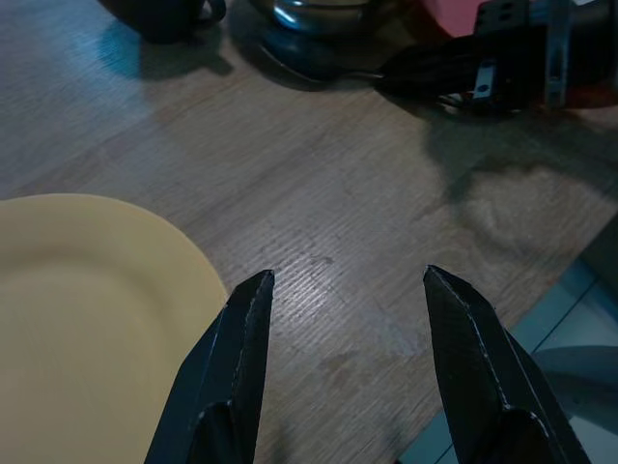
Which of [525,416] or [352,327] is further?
[352,327]

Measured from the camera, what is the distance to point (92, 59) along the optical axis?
0.917ft

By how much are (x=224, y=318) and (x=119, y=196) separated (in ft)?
0.608

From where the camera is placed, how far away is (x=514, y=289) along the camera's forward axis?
227 millimetres

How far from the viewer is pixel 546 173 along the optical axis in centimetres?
26.0

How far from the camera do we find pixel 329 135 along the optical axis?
10.36 inches

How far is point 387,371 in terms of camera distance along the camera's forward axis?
20.2 cm

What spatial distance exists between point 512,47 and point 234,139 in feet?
0.586

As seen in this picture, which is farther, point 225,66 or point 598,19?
point 225,66

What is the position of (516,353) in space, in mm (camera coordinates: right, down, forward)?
(38, 24, 76)

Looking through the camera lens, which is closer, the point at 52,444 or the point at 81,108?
the point at 52,444

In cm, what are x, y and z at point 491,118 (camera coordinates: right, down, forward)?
(12.0, -7.7, 27.5)

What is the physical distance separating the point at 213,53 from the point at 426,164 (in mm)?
170

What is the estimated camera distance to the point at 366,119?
271 mm

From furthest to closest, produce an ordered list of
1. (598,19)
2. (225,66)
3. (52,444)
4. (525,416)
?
1. (225,66)
2. (598,19)
3. (52,444)
4. (525,416)

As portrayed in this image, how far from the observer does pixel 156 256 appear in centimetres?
20.0

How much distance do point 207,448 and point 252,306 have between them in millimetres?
30

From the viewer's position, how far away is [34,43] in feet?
0.934

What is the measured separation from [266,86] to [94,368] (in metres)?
0.201

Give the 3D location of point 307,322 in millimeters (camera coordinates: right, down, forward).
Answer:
(-5, 49, 212)

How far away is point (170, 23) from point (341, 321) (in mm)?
235

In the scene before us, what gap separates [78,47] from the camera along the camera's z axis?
0.284 metres

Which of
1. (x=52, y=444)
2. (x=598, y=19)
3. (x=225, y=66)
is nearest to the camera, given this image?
(x=52, y=444)
